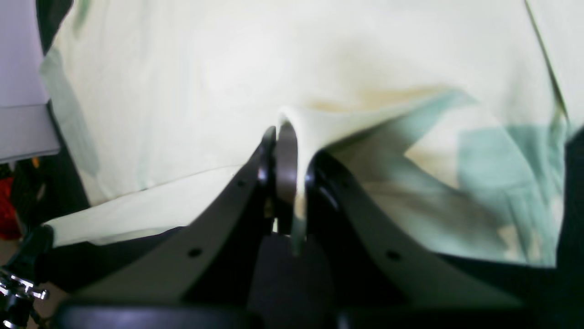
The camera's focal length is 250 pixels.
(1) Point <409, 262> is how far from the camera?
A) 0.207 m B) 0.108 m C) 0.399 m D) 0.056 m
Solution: D)
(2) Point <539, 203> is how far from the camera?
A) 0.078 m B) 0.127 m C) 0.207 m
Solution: B)
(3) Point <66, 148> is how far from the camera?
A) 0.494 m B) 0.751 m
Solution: A)
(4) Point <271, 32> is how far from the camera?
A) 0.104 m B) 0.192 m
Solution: B)
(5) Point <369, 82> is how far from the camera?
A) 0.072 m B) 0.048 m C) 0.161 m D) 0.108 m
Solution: C)
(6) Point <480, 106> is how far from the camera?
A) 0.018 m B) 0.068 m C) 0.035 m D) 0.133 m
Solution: D)
